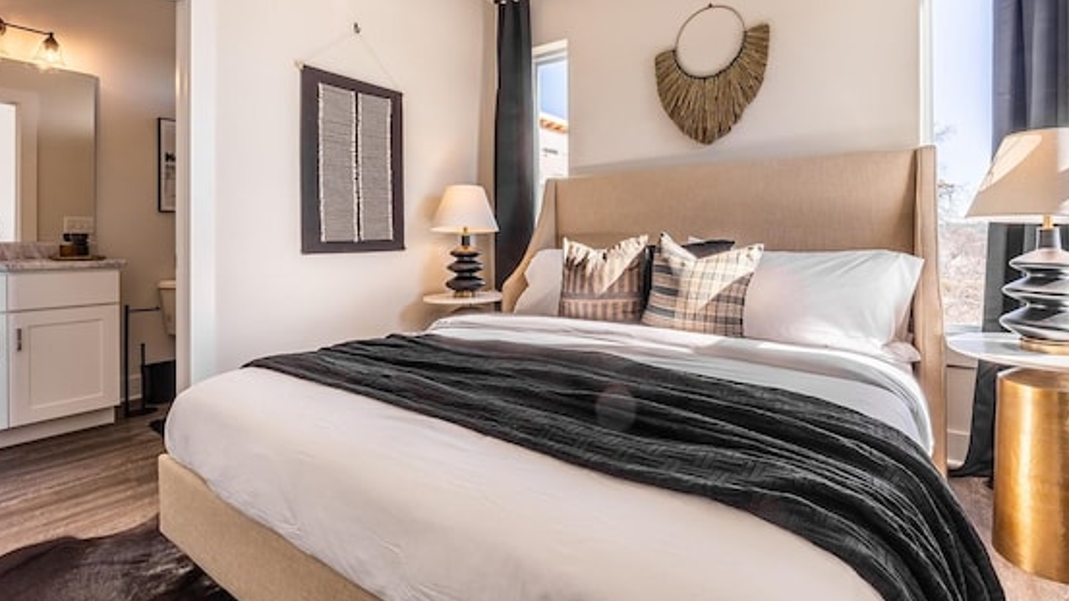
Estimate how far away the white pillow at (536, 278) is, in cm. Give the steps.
Opposite edges: (542, 249), (535, 315)
Real size ~ 32.1 cm
Size in the image = sqrt((542 - 535)**2 + (315 - 249)**2) = 66 px
Focal length ~ 560 px
Distance = focal length * real size / size in the image = 560 * 32.1 / 66 = 272.4 cm
